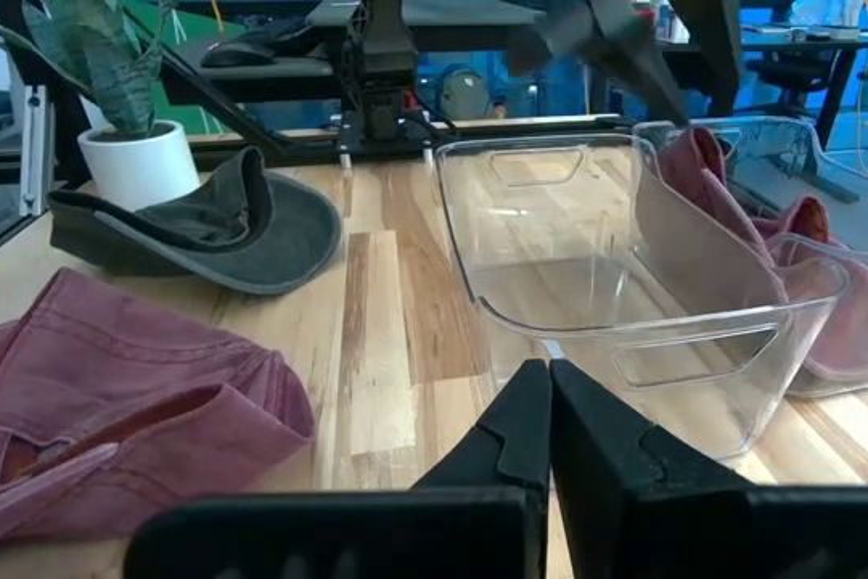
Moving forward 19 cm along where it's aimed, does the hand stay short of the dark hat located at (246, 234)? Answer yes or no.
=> yes
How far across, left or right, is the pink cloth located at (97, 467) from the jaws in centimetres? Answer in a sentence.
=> It's 18.4 cm to the left.
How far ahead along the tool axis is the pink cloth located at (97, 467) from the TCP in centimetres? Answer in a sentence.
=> That'd be 8.3 cm.
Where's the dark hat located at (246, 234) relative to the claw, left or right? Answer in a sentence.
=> Pretty sure it's left.
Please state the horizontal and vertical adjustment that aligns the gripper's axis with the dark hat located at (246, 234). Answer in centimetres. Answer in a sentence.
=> You'd move 24.1 cm to the left and 6.1 cm down.
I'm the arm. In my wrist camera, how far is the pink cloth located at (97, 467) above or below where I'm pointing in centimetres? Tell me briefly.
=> A correction of 9.2 cm down.
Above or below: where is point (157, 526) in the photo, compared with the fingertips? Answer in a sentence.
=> Point (157, 526) appears below the fingertips in the photo.
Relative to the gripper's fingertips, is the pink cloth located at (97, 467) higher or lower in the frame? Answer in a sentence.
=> The pink cloth located at (97, 467) is lower in the frame.
